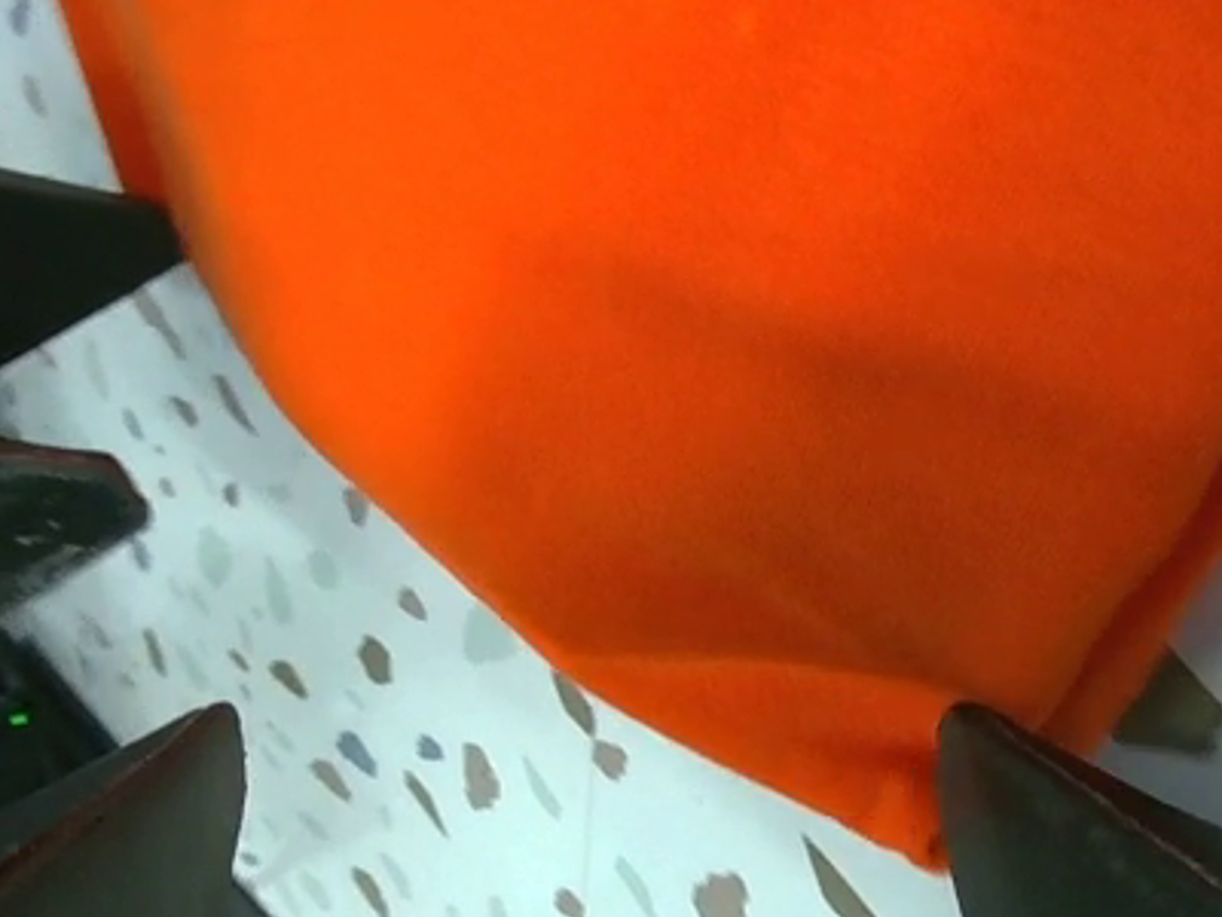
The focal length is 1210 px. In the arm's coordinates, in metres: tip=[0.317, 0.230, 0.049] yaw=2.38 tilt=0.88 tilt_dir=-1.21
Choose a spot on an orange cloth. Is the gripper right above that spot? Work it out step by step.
Orange cloth: pixel (829, 258)
Going straight down, the gripper lands at: (714, 664)
Error right in the image ≈ 0.013 m
Error up in the image ≈ 0.058 m
Image right, in the arm's axes = (cos(yaw), sin(yaw)) = (cos(2.38), sin(2.38)) = (-0.724, 0.690)
Image up, in the arm's axes = (-sin(yaw), cos(yaw)) = (-0.690, -0.724)
Move = error right · image right + error up · image up = 0.013 · (-0.724, 0.690) + 0.058 · (-0.690, -0.724) = (-0.049, -0.033) m
Goal = tip + move = (0.317, 0.230) + (-0.049, -0.033) = (0.268, 0.197) m
Distance to move = √((-0.049)² + (-0.033)²) = 0.059 m
Lined up (within 0.02 m)? 0.059 ≥ 0.02, so no
